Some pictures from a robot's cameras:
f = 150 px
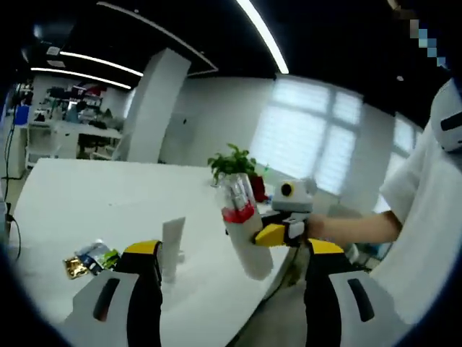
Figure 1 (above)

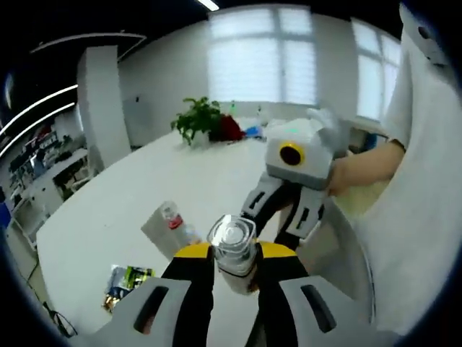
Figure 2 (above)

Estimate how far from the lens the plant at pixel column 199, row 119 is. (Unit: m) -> 0.95
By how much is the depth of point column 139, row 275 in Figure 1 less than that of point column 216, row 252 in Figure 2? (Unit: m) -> 0.04
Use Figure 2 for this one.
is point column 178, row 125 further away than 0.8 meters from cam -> yes
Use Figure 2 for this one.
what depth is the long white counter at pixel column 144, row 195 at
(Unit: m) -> 0.60
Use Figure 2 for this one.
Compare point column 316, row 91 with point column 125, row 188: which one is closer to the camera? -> point column 125, row 188
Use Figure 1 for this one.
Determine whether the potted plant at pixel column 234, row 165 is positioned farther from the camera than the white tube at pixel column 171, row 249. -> yes
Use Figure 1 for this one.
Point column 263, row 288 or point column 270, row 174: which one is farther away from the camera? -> point column 270, row 174
